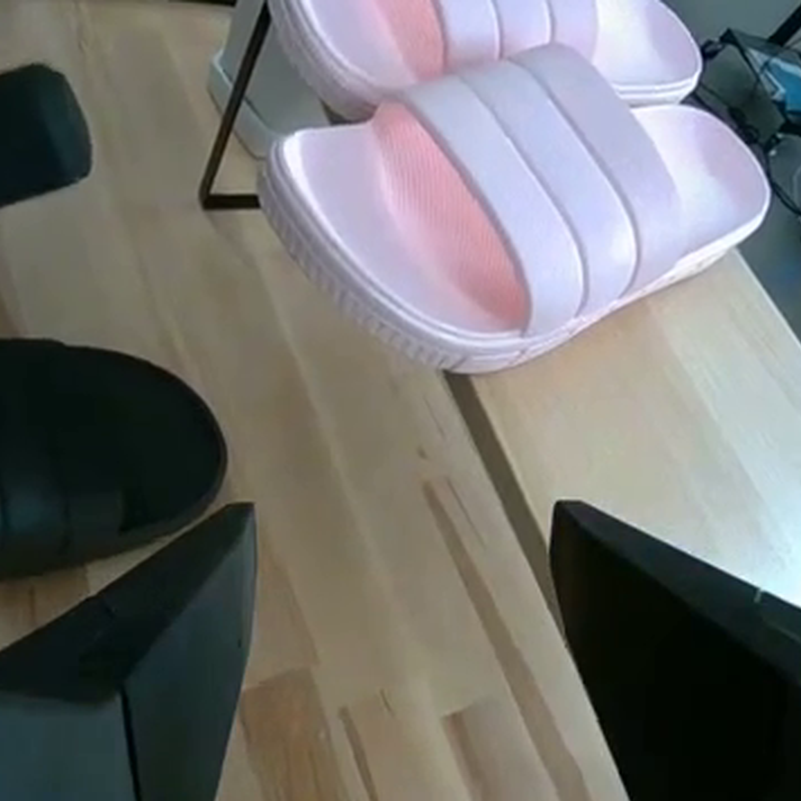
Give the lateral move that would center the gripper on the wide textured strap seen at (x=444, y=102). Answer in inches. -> Right: 0.9 inches.
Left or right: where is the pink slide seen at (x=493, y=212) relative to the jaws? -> Right.
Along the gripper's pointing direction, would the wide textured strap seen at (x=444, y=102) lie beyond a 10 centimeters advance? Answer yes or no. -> Yes.
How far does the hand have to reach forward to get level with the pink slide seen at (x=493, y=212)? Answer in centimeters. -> 13.6 centimeters.
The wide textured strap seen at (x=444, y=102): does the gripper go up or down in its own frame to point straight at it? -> Up.
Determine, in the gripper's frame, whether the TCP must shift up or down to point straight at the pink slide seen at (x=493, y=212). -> Up.
